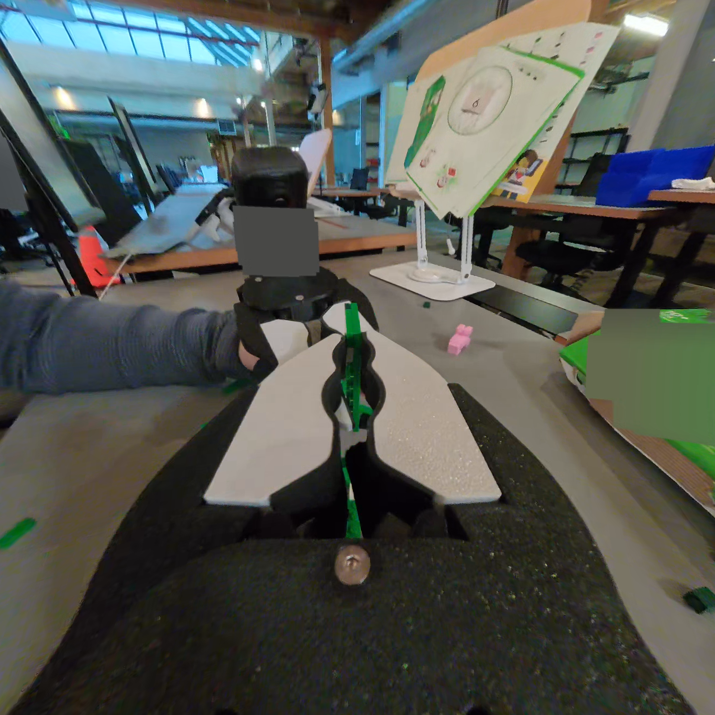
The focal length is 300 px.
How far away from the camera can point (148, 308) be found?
11.78 inches

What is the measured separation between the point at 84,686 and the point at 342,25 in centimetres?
738.6

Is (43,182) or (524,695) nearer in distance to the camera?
(524,695)

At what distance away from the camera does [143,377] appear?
0.970ft

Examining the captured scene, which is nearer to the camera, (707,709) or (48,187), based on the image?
(707,709)

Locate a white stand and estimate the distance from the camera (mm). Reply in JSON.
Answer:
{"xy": [467, 246], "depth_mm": 532}

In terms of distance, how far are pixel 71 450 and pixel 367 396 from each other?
0.280m

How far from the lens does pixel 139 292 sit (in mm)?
560

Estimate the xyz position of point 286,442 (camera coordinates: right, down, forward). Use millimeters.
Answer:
(-18, 22, 76)

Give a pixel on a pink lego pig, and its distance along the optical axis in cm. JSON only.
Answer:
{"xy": [459, 339], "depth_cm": 36.8}

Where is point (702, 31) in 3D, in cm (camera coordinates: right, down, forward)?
(276.9, -261.9, 240.7)

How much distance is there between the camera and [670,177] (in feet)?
4.269

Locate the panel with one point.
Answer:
[353, 348]

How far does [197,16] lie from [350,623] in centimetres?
668.2

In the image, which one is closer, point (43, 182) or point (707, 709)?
point (707, 709)

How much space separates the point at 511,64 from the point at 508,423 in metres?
0.455

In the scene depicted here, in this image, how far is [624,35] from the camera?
3032 mm

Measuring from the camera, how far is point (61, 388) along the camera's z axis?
288mm

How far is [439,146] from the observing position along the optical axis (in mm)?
442

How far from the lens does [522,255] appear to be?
6.752 ft
